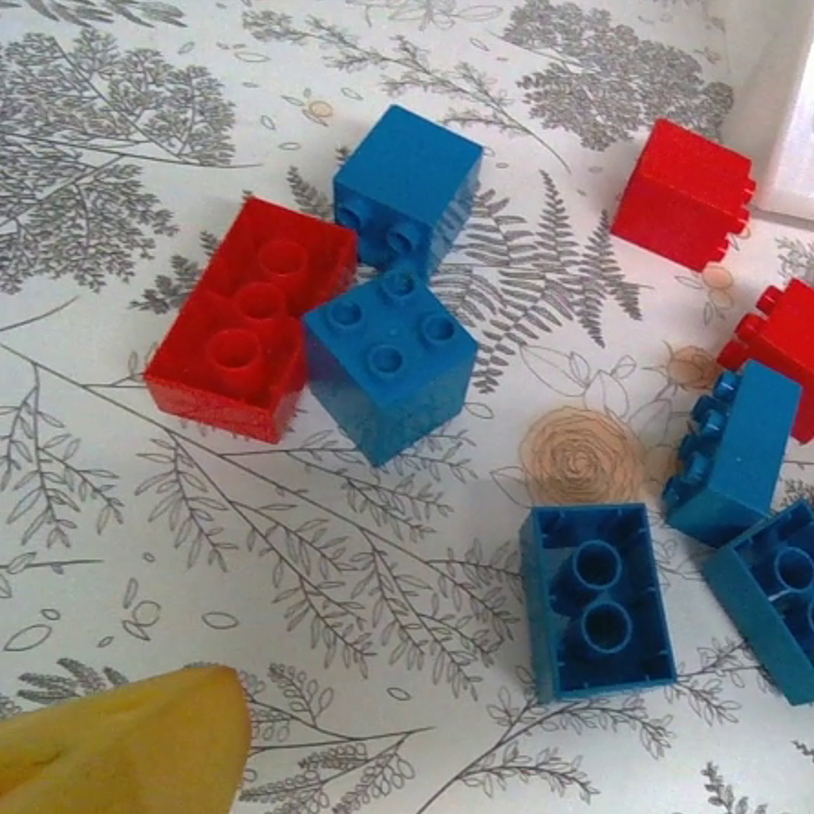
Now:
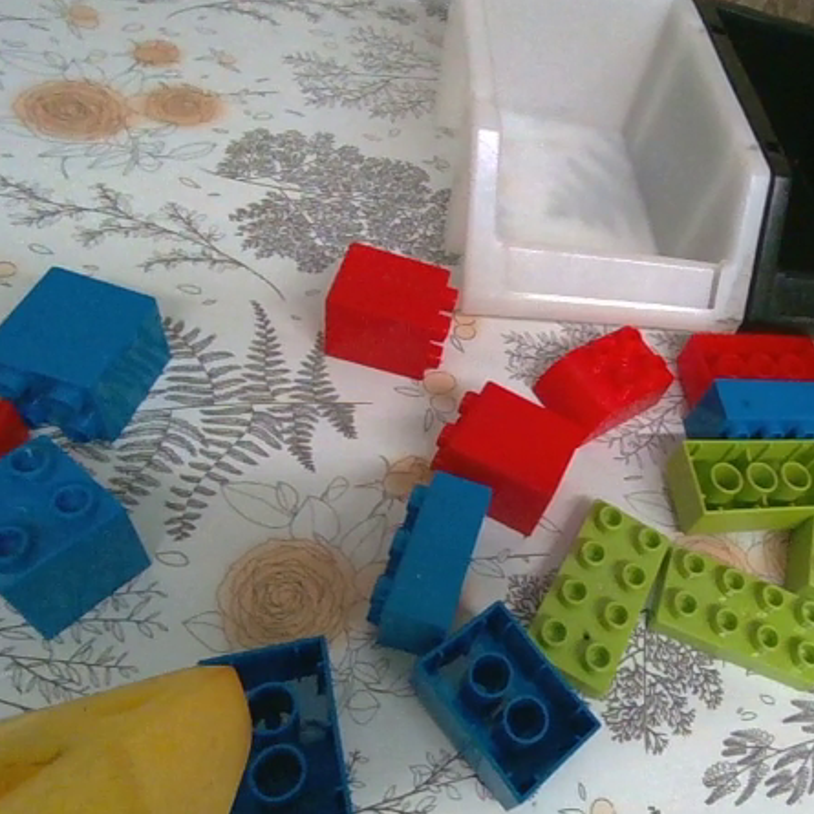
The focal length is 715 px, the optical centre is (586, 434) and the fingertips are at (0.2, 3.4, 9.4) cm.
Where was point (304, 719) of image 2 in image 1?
[625, 581]
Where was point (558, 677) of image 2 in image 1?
out of view
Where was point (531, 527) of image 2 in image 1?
[812, 435]
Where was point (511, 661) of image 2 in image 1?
[812, 560]
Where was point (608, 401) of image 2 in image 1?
out of view
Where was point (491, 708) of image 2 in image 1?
[789, 603]
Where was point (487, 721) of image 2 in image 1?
[788, 615]
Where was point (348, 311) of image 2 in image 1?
[657, 188]
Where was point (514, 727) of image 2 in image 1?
out of view
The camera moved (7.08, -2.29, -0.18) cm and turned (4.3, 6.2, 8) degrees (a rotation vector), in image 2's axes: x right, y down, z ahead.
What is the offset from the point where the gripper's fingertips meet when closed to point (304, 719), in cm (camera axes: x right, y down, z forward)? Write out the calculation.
Same point in image 1: (625, 581)
Lens distortion: small
With the camera's turn undone = (625, 581) rotated by (-4.3, -6.2, -8) degrees = (572, 636)
Disparity in x = 572 − 304 = 268 px
Pixels from centre = 572 − 586 = -14 px
Depth = (focal length × move right − pixels from centre × move ahead) ÷ disparity = (715 × 7.08 − (-14) × (-0.18)) ÷ 268 = (5062.2 − 2.52) ÷ 268 = 5059.68 ÷ 268 = 18.9 cm
Right of the camera = (x − centre x) × depth ÷ focal length = (304 − 586) × 18.9 ÷ 715 = -7.5 cm
Down from the camera = (y − centre y) × depth ÷ focal length = (719 − 434) × 18.9 ÷ 715 = 7.5 cm
From the fingertips = (right, down, depth) − fingertips = (-7.5, 7.5, 18.9) − (0.2, 3.4, 9.4) = (-7.7, 4.1, 9.5) cm
Is that point where the fingertips would close? no
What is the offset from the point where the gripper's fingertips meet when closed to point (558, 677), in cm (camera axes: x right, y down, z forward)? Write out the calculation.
Same point in image 1: out of view, so can't triangulate
Depth by eye ≈ 20.9 cm
Right of the camera = (x − centre x) × depth ÷ focal length = (558 − 586) × 20.9 ÷ 715 = -0.8 cm
Down from the camera = (y − centre y) × depth ÷ focal length = (677 − 434) × 20.9 ÷ 715 = 7.1 cm
From the fingertips = (right, down, depth) − fingertips = (-0.8, 7.1, 20.9) − (0.2, 3.4, 9.4) = (-1.0, 3.7, 11.5) cm
Is that point where the fingertips would close? no
